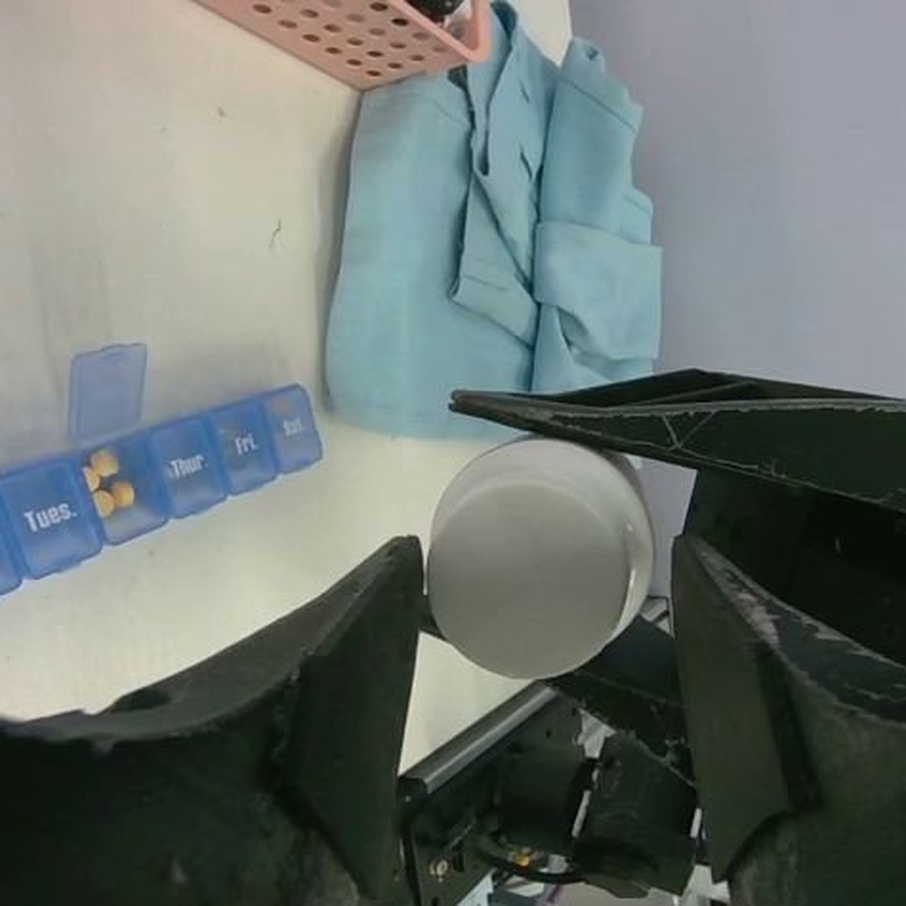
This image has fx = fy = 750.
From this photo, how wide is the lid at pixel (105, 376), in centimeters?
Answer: 2.5
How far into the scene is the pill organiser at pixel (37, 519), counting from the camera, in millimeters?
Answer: 254
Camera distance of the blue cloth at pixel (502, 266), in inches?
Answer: 20.4
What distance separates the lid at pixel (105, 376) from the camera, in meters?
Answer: 0.262
